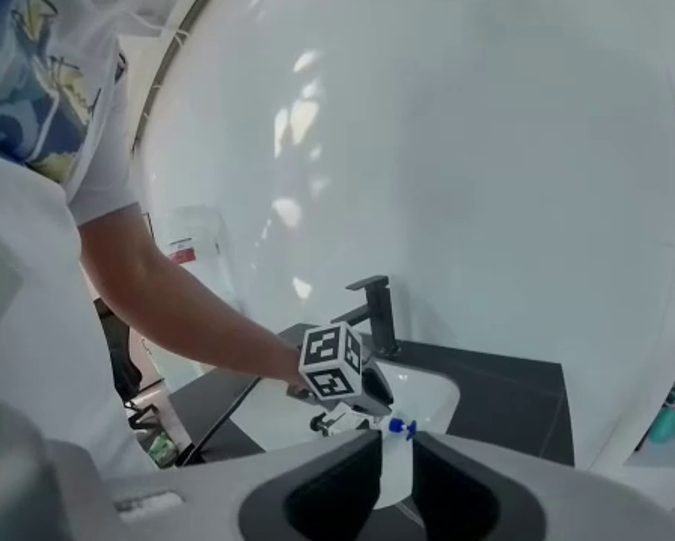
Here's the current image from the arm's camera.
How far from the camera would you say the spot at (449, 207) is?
~0.424 meters

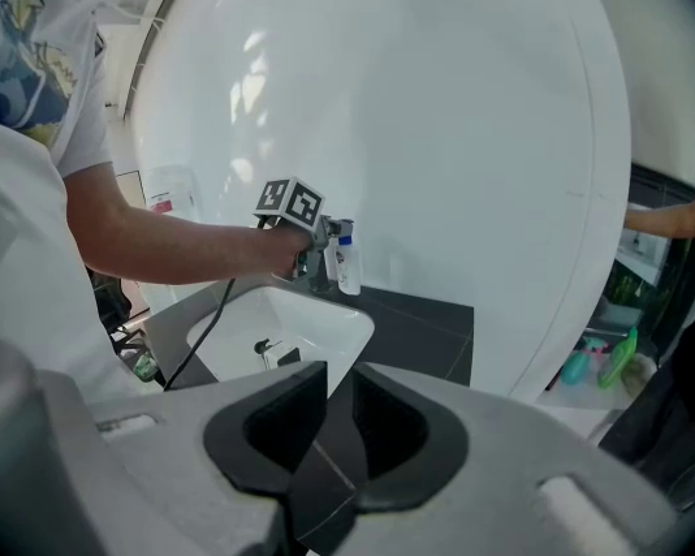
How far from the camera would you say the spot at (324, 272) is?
~0.555 meters

